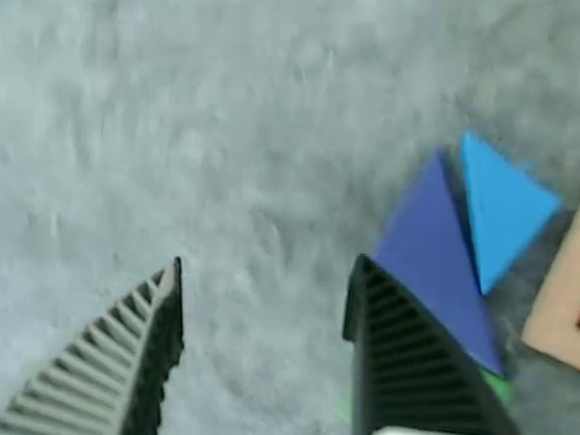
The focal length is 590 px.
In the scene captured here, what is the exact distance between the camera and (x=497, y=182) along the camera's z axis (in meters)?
0.173

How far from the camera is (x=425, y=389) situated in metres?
0.090

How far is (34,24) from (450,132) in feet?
0.481

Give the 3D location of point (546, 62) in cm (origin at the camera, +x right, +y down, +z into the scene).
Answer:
(7.6, -4.7, 18.1)

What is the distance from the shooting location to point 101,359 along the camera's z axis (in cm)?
9.2

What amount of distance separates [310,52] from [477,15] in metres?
0.052

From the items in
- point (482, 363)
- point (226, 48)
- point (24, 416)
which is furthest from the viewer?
point (226, 48)

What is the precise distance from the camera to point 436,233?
174 millimetres

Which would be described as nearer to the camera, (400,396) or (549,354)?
(400,396)

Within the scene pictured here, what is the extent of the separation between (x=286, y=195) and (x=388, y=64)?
0.171 ft

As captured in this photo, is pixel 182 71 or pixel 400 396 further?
pixel 182 71

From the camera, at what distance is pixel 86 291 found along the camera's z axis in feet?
0.649

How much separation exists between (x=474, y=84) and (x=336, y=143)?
0.045 meters

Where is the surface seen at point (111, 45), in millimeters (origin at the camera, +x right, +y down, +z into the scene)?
(-61, -59, 198)

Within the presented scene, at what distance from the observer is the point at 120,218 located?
196 mm

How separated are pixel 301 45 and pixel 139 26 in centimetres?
5.6

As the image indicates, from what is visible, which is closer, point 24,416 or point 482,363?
point 24,416

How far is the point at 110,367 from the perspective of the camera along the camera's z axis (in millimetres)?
90

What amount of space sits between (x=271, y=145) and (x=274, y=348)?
2.55 inches

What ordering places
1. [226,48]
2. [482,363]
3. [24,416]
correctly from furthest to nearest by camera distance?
[226,48] > [482,363] > [24,416]

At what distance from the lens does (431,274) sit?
17.4 centimetres

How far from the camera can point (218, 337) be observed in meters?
0.192

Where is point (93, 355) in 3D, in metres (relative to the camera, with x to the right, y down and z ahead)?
(-0.031, 0.022, 0.092)
